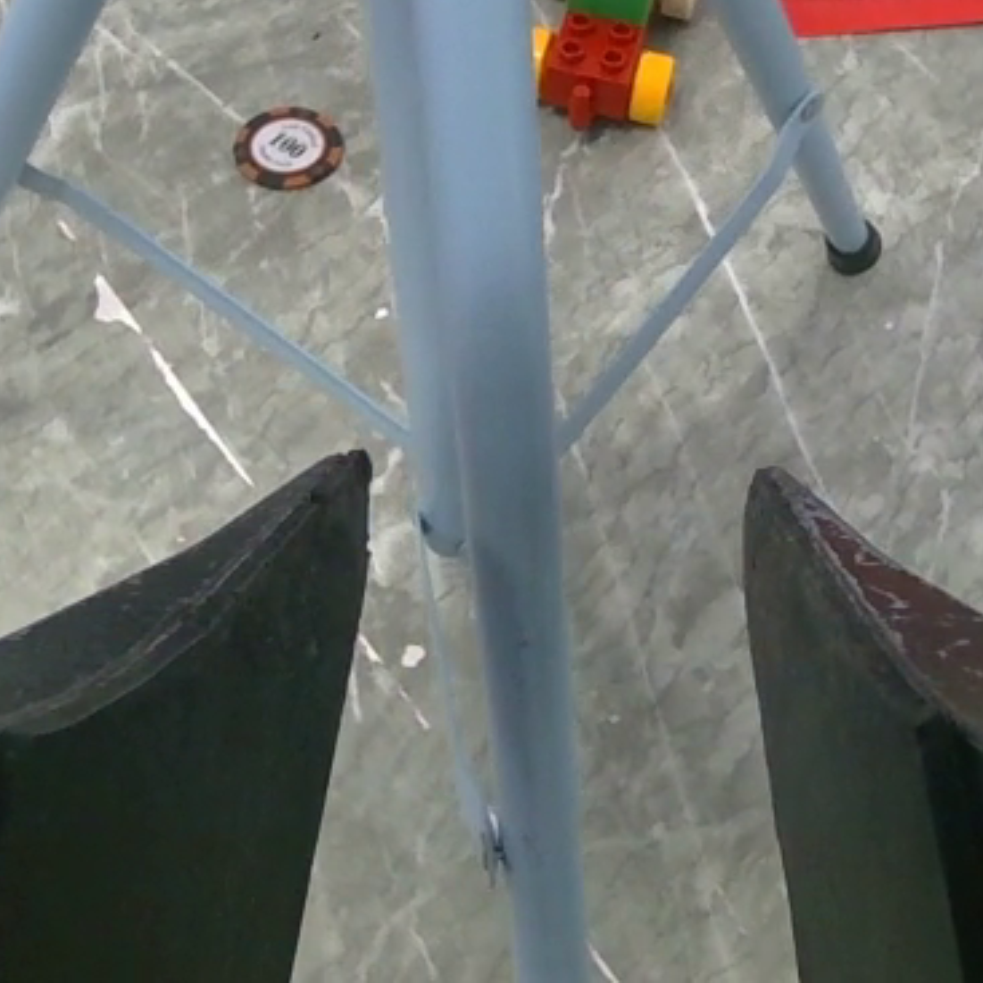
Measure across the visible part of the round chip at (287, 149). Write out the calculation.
Physical size ≈ 4.1 cm
Endpoints: (234, 149), (344, 149)
Size in pixels = 344 − 234 = 110 px
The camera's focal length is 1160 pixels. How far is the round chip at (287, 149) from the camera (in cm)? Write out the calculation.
Distance = focal length × physical size ÷ size in pixels = 1160 × 4.1 ÷ 110 = 43.2 cm
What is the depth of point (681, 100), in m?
0.470
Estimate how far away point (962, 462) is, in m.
0.387
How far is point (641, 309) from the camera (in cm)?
41.0
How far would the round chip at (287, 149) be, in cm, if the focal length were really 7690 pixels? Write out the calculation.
Distance = focal length × physical size ÷ size in pixels = 7690 × 4.1 ÷ 110 = 286.6 cm
